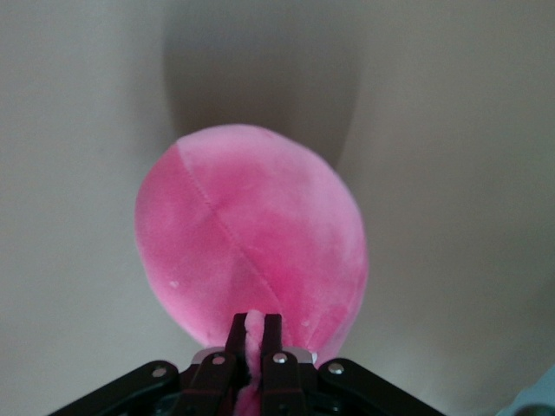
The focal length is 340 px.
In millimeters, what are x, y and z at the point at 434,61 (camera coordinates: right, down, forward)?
(143, -138, 309)

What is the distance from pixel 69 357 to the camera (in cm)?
42.3

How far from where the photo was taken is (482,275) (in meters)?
0.51

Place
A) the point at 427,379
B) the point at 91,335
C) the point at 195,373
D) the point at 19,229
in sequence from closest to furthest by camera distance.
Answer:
the point at 195,373 < the point at 19,229 < the point at 91,335 < the point at 427,379

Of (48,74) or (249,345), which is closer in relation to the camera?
(249,345)

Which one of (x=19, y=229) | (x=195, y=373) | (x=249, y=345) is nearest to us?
(x=195, y=373)

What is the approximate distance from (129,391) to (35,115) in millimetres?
260

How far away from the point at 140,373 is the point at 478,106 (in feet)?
1.25

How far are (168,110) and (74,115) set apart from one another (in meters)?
0.07

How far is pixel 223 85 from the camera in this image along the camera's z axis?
0.28 metres

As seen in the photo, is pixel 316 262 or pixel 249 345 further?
pixel 316 262

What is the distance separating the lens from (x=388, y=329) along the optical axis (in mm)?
540

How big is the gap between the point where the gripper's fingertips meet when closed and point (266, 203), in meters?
0.07

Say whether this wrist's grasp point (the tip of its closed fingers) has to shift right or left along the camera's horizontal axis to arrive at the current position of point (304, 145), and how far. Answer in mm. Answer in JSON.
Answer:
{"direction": "right", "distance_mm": 36}

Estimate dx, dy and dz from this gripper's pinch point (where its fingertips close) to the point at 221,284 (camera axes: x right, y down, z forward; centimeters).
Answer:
(-1.8, -2.2, 0.4)

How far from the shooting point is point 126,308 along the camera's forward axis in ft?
1.30

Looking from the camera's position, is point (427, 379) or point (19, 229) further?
point (427, 379)

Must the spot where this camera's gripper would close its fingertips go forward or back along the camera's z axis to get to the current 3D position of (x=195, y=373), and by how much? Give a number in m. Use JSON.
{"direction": "back", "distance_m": 0.055}

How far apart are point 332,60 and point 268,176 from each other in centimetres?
16.1

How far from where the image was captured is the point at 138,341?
43.3 centimetres

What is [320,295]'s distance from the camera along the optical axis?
0.16m

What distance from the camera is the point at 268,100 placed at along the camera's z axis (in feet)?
0.98

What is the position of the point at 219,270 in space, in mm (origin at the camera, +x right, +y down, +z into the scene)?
(-30, 31, 170)

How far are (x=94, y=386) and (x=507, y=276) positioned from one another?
25.20 inches

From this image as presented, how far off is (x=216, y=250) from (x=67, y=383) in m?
0.43

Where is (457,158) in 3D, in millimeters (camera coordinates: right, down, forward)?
(201, -58, 376)

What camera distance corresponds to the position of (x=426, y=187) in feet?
1.28
